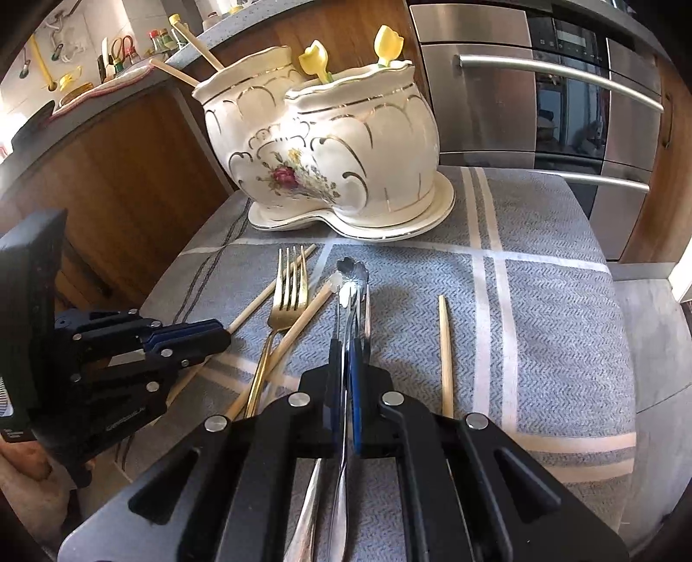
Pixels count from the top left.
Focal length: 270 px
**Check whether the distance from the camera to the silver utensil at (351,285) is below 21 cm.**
yes

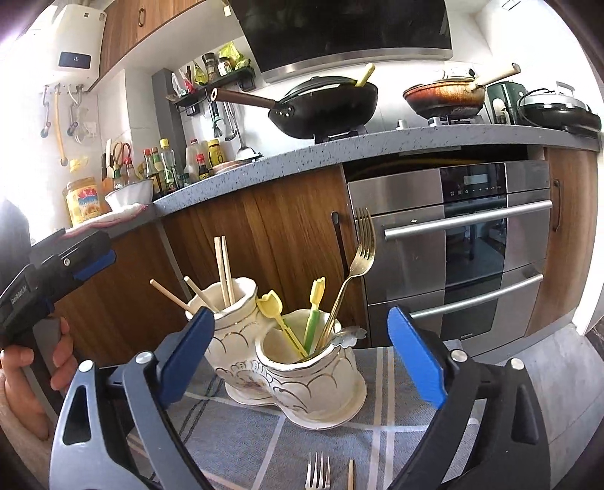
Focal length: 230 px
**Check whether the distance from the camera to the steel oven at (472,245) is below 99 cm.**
yes

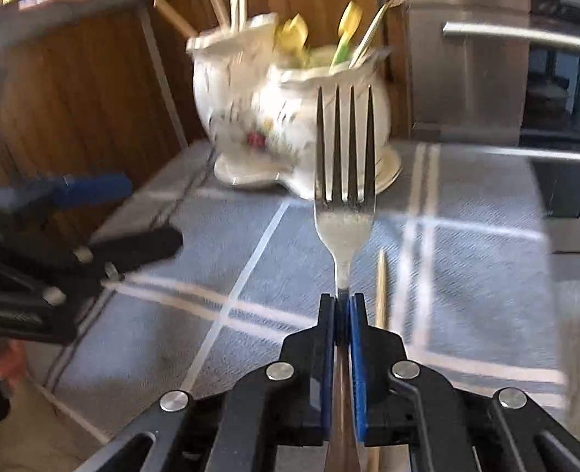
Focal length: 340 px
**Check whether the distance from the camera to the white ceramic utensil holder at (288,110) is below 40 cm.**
yes

